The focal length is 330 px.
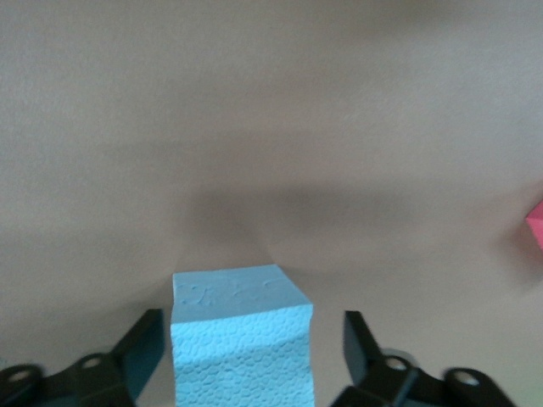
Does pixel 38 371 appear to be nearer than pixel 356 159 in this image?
Yes

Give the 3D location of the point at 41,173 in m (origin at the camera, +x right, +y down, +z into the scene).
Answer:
(-0.110, -0.016, 0.155)

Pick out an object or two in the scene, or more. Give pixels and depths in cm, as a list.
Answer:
- light-blue foam cube [243,340]: 12.8 cm

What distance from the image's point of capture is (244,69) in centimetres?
17.5

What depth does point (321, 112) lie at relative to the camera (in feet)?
0.62

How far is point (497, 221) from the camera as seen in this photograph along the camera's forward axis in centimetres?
23.8

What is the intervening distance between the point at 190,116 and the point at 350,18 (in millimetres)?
108

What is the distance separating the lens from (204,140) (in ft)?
0.57

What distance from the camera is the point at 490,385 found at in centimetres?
9.5

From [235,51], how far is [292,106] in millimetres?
42

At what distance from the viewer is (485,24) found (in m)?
0.21

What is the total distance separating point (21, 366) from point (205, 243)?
91mm

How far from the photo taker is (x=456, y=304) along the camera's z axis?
0.24 meters

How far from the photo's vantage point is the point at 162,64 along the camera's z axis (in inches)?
6.43

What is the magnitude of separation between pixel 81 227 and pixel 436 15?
0.24 m

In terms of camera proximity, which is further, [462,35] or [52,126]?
[462,35]

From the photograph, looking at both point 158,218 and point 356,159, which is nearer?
point 158,218

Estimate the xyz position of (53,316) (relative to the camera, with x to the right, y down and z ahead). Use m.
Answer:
(-0.111, 0.055, 0.163)
